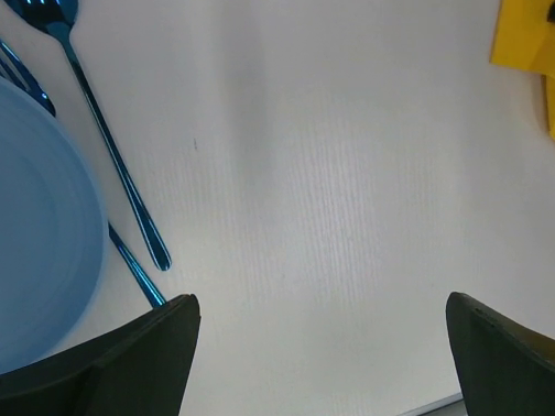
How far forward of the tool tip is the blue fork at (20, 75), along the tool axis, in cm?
15.4 cm.
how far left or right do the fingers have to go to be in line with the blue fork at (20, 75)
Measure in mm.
Left 177 mm.
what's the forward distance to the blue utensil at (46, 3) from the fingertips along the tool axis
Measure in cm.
17.6 cm.
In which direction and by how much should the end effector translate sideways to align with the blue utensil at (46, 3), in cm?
Left 15.6 cm.
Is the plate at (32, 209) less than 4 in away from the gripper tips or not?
No.
